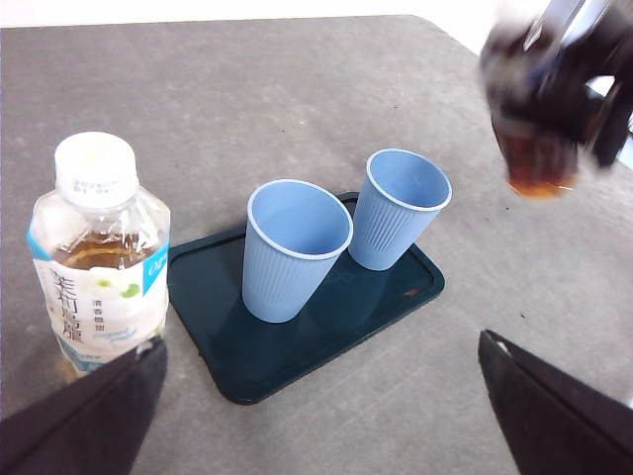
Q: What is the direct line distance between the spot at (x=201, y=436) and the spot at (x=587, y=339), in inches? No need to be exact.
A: Just about 17 in.
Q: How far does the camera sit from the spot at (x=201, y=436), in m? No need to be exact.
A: Maybe 0.33 m.
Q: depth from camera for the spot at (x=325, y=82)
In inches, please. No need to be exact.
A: Roughly 28 in.
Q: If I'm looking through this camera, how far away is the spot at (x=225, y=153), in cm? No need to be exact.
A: The spot at (x=225, y=153) sits about 54 cm away.
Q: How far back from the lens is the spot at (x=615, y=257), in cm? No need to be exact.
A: Depth: 63 cm.
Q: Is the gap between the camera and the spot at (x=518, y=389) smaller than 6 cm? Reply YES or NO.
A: NO.
